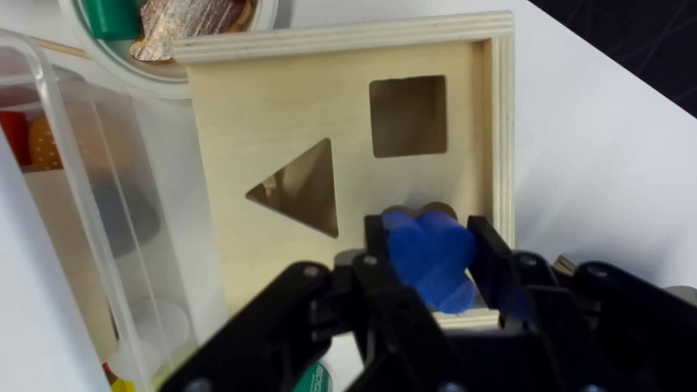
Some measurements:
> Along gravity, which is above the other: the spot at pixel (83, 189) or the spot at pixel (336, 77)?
The spot at pixel (336, 77)
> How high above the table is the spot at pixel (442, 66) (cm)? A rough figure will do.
13 cm
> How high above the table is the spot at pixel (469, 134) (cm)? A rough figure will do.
13 cm
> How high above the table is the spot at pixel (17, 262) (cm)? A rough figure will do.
13 cm
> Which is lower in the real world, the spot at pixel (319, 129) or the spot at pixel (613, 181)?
The spot at pixel (613, 181)
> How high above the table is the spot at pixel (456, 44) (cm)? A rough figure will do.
13 cm
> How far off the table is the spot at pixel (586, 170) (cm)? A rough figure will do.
0 cm
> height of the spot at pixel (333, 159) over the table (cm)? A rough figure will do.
13 cm
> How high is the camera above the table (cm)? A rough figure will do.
31 cm
